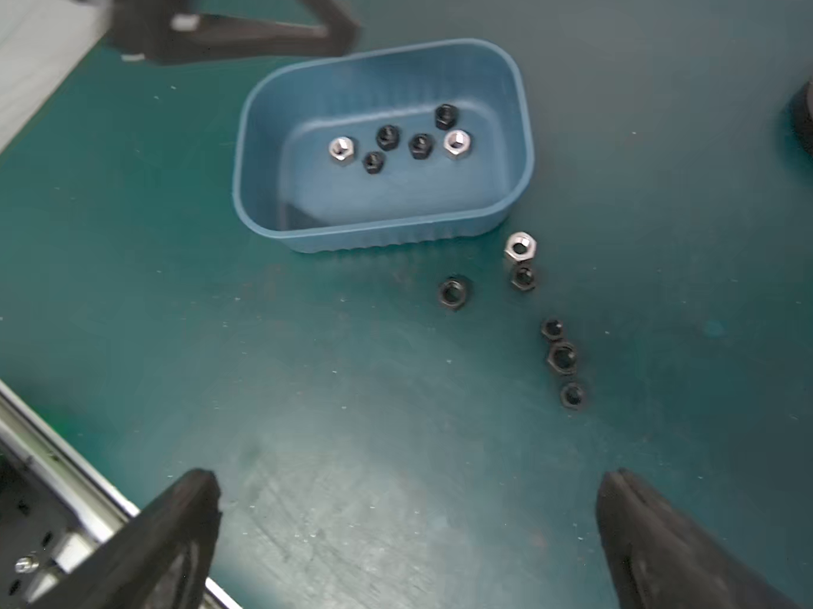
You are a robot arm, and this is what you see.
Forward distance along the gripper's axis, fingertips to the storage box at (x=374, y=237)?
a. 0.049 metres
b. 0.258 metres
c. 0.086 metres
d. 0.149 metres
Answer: b
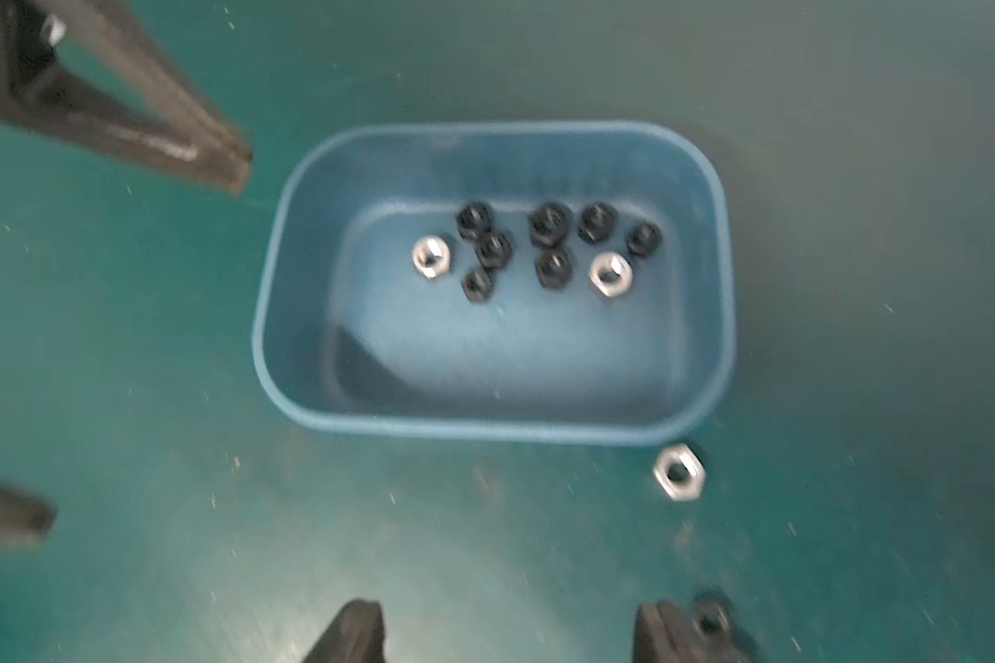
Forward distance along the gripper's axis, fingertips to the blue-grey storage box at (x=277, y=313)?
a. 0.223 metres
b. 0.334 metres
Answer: a
